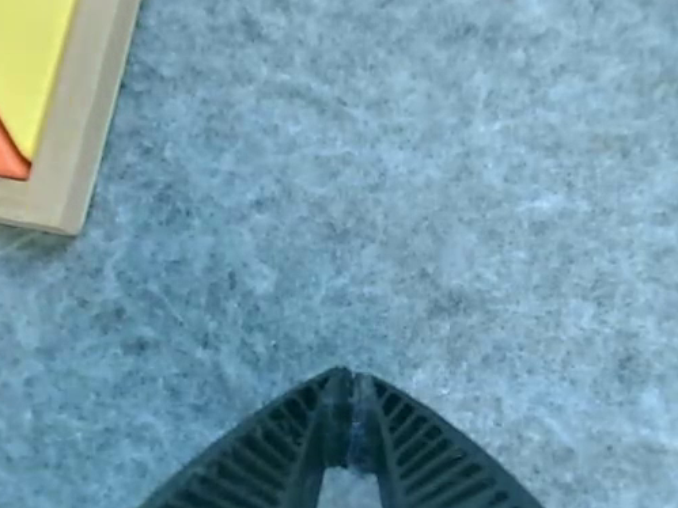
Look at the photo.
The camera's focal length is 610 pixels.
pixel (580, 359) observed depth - 0.130 metres
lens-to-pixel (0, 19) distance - 0.152 metres
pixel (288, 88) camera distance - 0.150 metres
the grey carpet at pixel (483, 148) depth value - 0.141 metres
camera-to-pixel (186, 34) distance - 0.156 metres
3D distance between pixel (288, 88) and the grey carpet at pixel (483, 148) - 0.049 metres
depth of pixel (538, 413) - 0.129 metres
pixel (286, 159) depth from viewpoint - 0.147 metres
